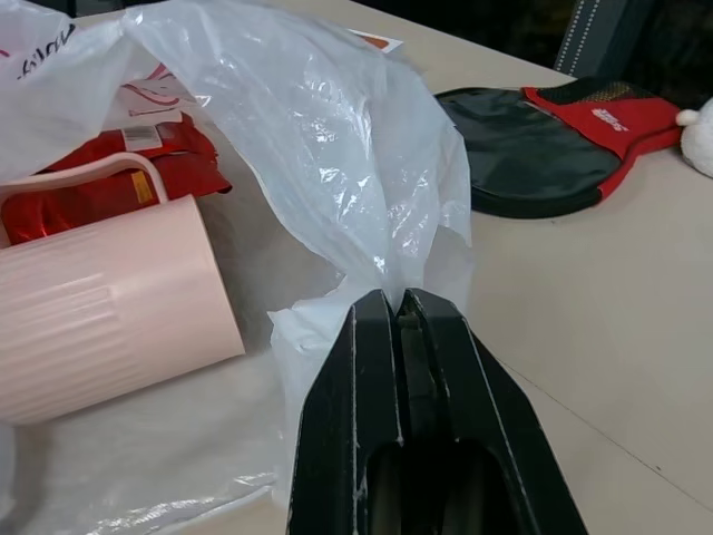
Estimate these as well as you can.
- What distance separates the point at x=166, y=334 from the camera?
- about 17.4 cm
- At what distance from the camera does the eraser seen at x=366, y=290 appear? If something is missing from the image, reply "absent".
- absent
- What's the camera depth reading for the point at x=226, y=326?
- about 18.0 cm
